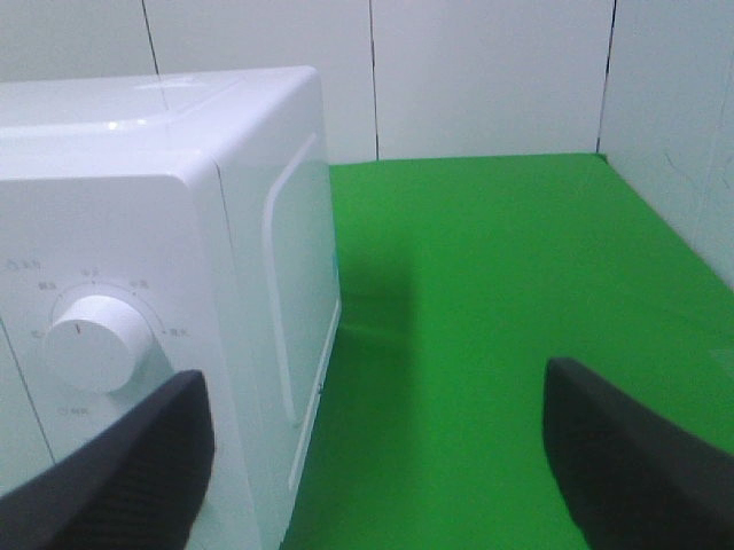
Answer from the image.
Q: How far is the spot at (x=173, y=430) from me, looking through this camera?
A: roughly 4 inches
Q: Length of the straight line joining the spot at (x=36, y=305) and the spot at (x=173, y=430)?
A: roughly 6 inches
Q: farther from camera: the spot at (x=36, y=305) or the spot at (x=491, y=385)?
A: the spot at (x=491, y=385)
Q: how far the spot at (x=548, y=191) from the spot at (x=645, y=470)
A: roughly 30 inches
